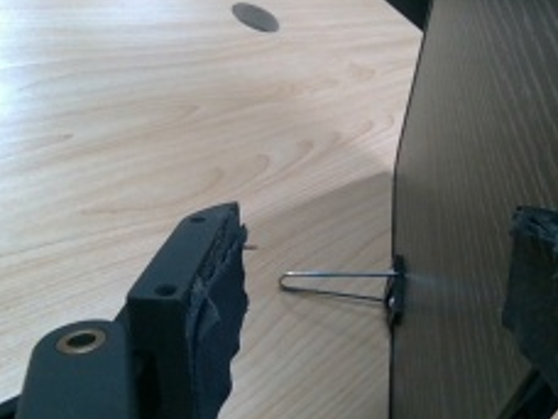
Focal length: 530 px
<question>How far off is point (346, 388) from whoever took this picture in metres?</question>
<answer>About 0.278 meters</answer>
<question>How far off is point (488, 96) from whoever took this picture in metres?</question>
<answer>About 0.189 meters</answer>
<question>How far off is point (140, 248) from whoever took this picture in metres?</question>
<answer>About 0.295 meters</answer>
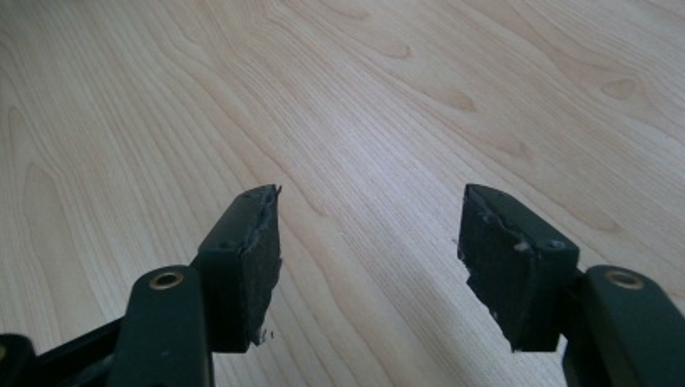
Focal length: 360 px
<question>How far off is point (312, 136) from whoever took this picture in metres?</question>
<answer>About 0.195 meters</answer>
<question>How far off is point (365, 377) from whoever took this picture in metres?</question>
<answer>About 0.145 meters</answer>
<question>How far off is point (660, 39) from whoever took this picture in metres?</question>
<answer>About 0.182 meters</answer>
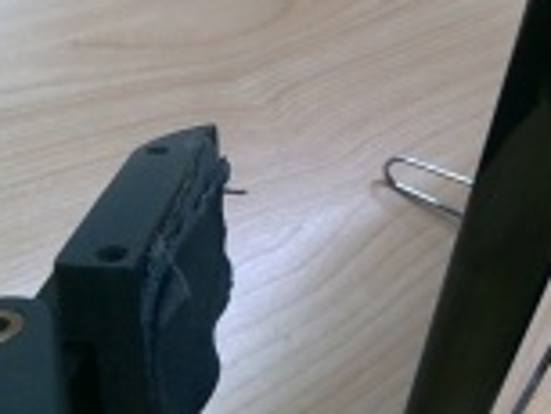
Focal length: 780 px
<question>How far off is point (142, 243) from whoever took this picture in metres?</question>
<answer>About 0.079 meters</answer>
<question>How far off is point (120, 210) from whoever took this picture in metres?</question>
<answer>About 0.086 meters</answer>
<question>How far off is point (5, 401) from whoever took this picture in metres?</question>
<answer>About 0.064 meters</answer>
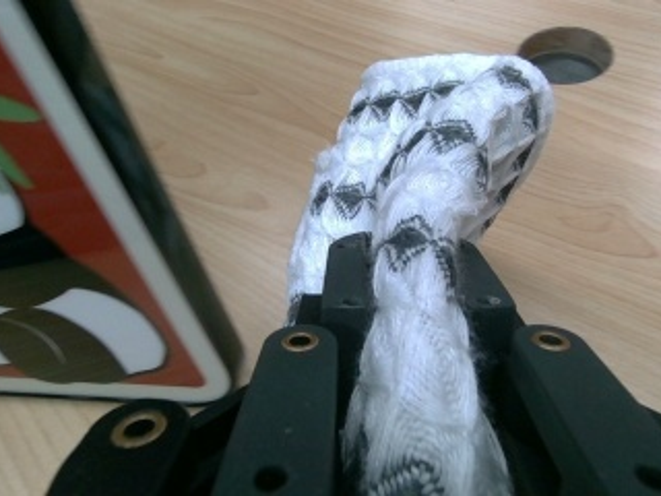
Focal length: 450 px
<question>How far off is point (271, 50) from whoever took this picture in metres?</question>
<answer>About 0.300 meters</answer>
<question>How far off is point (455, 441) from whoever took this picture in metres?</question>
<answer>About 0.062 meters</answer>
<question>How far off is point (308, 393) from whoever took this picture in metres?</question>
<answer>About 0.062 meters</answer>
